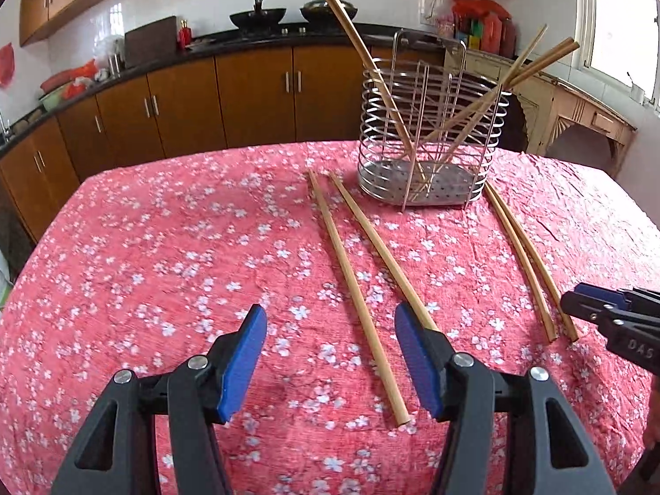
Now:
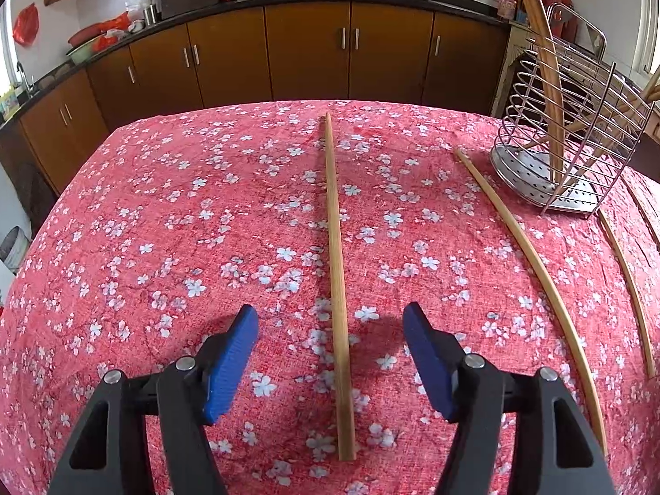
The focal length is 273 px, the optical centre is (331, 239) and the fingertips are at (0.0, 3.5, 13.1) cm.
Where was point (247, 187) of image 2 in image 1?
[174, 218]
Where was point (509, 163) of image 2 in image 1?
[364, 174]
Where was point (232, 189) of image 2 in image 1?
[166, 219]
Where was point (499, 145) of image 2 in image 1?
[367, 162]
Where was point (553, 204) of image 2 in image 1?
[414, 201]
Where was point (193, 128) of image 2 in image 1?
[144, 178]
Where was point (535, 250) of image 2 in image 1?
[383, 238]
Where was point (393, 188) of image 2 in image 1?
[270, 208]
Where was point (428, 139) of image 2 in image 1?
[311, 169]
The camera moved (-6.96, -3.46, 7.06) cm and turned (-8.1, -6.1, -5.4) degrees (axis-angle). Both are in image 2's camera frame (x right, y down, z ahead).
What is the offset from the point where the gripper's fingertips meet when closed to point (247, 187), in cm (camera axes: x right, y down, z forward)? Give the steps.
In image 1: (174, 218)
Lens distortion: too large to triangulate
Estimated depth ≈ 18.2 cm
Right of the camera ≈ -5.9 cm
Down from the camera ≈ -3.6 cm
From the fingertips = (right, down, depth) - fingertips = (-5.9, -3.6, 18.2) - (0.0, 3.5, 13.1) = (-5.9, -7.1, 5.1) cm
Between the fingers? no
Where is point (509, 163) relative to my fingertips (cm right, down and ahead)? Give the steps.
In image 1: (364, 174)
Lens distortion: too large to triangulate
Estimated depth ≈ 19.6 cm
Right of the camera ≈ 15.7 cm
Down from the camera ≈ -6.7 cm
From the fingertips = (right, down, depth) - fingertips = (15.7, -6.7, 19.6) - (0.0, 3.5, 13.1) = (15.7, -10.2, 6.5) cm
Between the fingers? no
